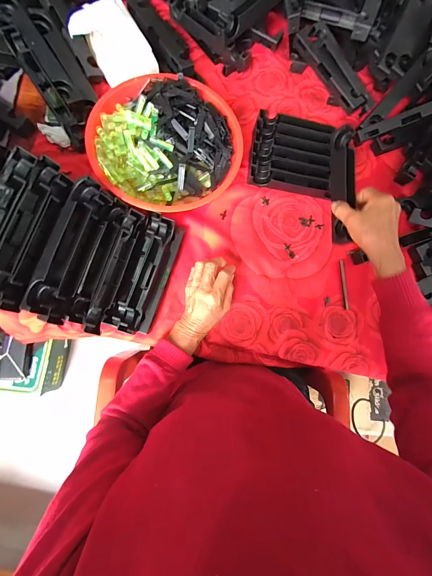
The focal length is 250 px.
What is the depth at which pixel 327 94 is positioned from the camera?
1.864ft

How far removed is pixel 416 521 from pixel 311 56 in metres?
0.738

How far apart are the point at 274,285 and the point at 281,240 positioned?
90mm

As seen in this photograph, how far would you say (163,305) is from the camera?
45.1 cm

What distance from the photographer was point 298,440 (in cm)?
25.1

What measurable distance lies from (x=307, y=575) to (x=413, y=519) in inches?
4.01

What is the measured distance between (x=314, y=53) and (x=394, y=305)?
533mm

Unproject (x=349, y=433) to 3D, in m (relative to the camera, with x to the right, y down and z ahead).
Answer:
(0.150, 0.164, 0.287)

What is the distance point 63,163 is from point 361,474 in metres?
0.628

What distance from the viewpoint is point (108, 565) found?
0.557 feet

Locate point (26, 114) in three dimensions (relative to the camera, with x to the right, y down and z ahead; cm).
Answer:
(-37.1, -34.1, 50.0)

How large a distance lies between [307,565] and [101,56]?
0.741 m

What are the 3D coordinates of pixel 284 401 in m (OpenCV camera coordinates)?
(0.088, 0.144, 0.324)

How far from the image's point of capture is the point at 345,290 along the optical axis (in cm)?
49.8

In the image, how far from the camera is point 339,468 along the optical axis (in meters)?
0.229

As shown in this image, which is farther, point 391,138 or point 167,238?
point 391,138

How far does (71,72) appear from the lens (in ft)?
1.487

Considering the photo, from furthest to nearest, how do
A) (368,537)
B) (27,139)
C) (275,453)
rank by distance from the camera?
(27,139) → (275,453) → (368,537)

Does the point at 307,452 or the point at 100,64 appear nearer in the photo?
the point at 307,452

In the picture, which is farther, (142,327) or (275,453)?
(142,327)

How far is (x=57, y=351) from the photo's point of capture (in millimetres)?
865

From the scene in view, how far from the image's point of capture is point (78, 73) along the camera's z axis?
458 mm

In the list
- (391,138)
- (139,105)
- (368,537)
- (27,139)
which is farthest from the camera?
(391,138)
